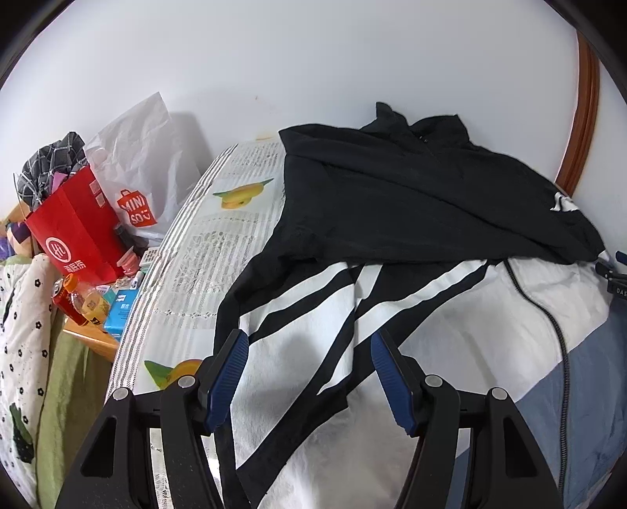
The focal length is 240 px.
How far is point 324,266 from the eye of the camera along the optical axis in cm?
20.1

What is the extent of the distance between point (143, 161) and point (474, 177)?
60.0 centimetres

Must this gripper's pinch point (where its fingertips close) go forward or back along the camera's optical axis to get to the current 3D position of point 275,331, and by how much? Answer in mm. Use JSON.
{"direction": "forward", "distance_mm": 31}

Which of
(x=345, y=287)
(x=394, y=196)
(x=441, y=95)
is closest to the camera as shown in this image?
(x=345, y=287)

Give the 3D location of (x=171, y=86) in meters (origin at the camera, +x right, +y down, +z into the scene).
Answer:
(-0.285, -0.382, 0.330)

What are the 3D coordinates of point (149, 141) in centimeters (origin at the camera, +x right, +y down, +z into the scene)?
(-30.0, -24.5, 33.6)

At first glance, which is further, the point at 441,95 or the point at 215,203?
the point at 441,95

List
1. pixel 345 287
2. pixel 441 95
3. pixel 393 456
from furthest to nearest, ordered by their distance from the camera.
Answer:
1. pixel 441 95
2. pixel 345 287
3. pixel 393 456

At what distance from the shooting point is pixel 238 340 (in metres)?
0.103

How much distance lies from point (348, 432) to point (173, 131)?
534mm

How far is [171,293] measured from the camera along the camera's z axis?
0.206 meters

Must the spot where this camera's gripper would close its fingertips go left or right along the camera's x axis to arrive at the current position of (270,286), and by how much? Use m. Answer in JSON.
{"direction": "left", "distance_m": 0.029}

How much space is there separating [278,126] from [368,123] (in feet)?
0.605

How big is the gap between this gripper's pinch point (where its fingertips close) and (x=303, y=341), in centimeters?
2.6

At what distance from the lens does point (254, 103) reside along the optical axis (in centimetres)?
38.8

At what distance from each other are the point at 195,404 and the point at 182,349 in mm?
122

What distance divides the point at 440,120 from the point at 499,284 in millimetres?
407

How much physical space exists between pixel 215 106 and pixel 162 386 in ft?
1.617

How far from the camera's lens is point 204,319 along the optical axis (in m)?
0.187

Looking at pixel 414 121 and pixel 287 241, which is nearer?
pixel 287 241

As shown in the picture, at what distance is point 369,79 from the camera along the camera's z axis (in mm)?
343

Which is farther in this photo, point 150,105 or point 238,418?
point 150,105

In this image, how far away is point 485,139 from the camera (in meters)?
0.395

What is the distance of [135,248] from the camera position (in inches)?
18.40

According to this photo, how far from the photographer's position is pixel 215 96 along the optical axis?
36.8 centimetres

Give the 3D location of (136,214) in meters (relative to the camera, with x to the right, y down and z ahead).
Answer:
(-0.374, -0.122, 0.418)

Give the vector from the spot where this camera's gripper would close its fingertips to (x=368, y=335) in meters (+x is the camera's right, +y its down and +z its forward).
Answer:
(0.042, 0.010, 0.031)
